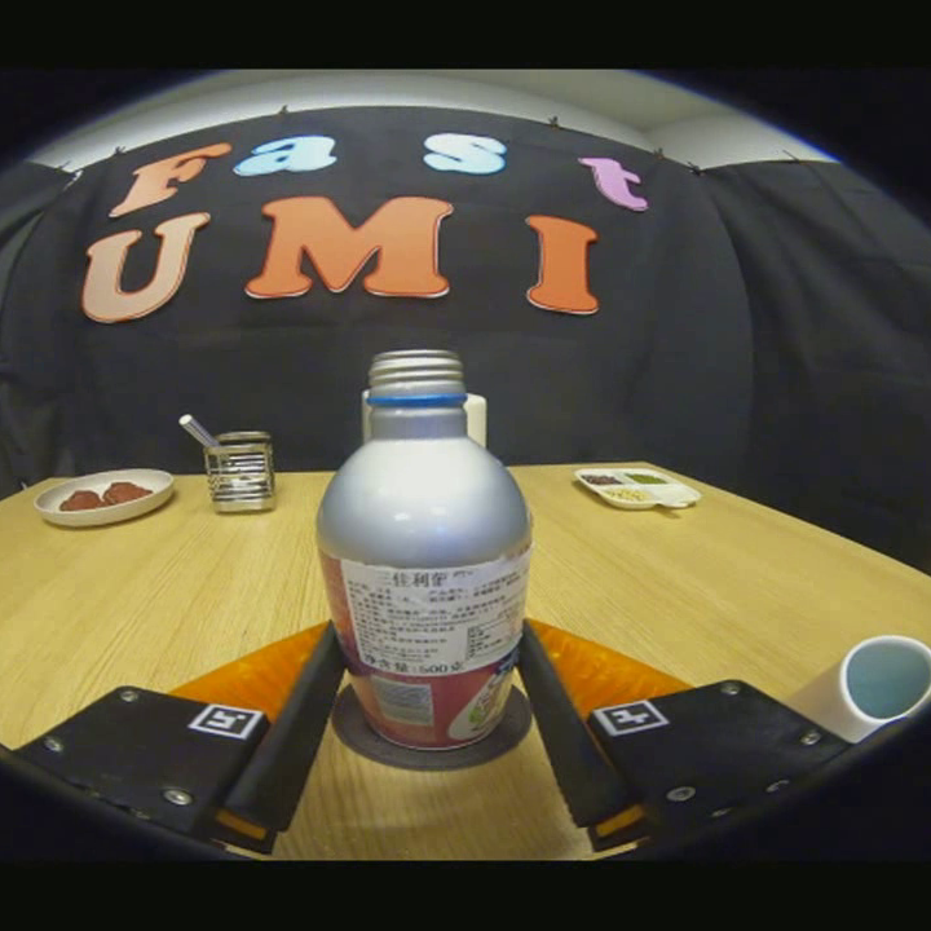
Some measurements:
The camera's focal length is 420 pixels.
Prompt: depth from camera for the orange mat located at (613, 673)
(in cm) Digits only.
Response: 9.6

Prompt: depth from camera for the bottle located at (427, 569)
(in cm) Digits only.
Response: 9.9

Prompt: depth from camera for the dark round coaster located at (367, 740)
(in cm) Digits only.
Response: 13.7

